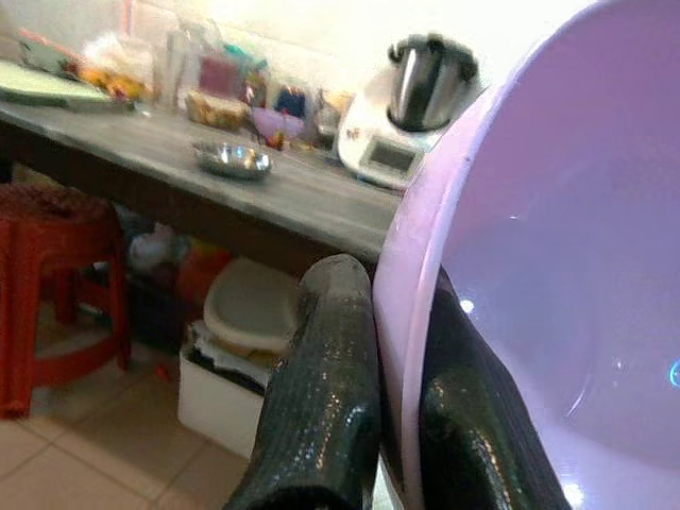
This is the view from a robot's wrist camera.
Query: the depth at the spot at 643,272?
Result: Approximately 13.7 cm.
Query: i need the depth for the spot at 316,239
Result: Approximately 56.6 cm.
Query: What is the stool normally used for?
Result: Sitting on
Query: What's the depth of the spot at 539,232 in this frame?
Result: Approximately 12.8 cm.
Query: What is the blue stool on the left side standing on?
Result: The stool is red, not blue, and it stands on a tiled floor.
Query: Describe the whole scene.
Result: A gripper with dark fingers holds the rim of a light purple, bowl-like container in what looks like a kitchen. Behind it is a long counter with a metal dish, jars, bags and a white appliance with a metal jug on top. Below the counter are a stool and a pale bin on a tiled floor.
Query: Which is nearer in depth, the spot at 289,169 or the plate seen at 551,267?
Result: The plate seen at 551,267.
